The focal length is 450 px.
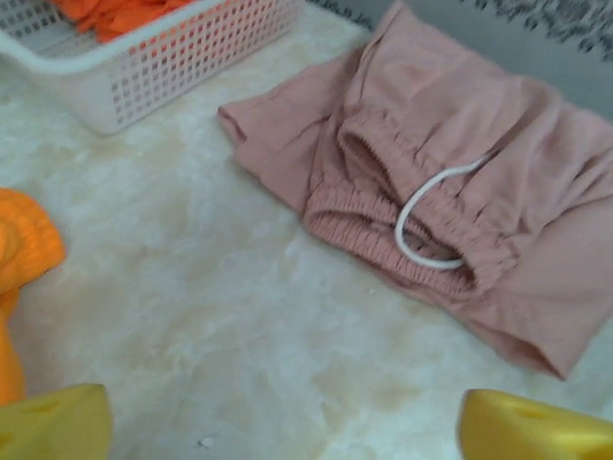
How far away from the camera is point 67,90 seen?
348 millimetres

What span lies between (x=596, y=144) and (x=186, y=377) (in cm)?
37.3

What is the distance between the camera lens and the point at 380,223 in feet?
1.125

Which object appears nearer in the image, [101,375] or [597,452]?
[597,452]

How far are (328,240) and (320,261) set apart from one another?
1.7 centimetres

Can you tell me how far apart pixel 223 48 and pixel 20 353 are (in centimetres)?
33.2

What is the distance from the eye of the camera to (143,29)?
34.4 cm

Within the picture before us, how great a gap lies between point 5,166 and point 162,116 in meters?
0.150

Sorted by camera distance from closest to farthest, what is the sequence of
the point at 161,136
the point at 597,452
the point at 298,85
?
the point at 597,452, the point at 161,136, the point at 298,85

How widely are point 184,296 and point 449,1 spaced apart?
455mm

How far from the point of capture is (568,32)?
47.5 centimetres

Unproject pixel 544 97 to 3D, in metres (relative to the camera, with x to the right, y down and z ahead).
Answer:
(0.208, -0.116, 0.410)

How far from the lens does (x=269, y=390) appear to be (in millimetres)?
288

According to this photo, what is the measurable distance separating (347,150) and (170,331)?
0.186 m

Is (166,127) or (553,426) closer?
(553,426)

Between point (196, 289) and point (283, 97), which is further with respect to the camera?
point (283, 97)

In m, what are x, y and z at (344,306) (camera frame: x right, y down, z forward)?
(0.027, 0.056, 0.329)

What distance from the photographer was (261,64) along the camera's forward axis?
0.504m

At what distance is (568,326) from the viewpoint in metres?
0.299

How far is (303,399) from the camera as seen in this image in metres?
0.286

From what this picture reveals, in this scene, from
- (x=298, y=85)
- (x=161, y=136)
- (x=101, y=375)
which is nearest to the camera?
(x=101, y=375)

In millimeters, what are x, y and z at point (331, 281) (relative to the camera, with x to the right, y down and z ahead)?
(19, 39, 341)

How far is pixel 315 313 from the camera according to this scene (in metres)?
0.324
